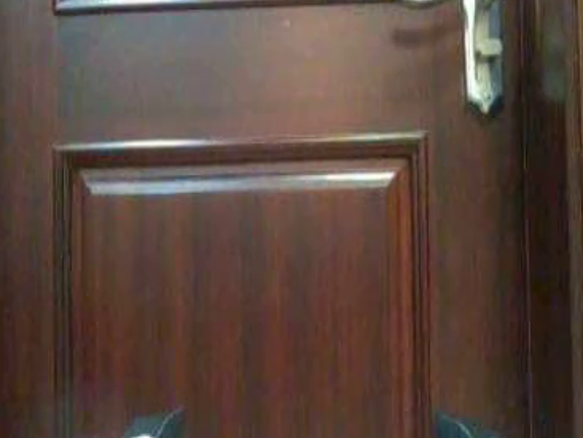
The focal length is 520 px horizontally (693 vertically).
farther from lens, the spot at pixel [575, 23] or the spot at pixel [397, 195] ... The spot at pixel [397, 195].
the door panel @ [246, 311] z-depth ... 0.606 m.
depth at the spot at pixel [579, 140] ... 0.514 m.
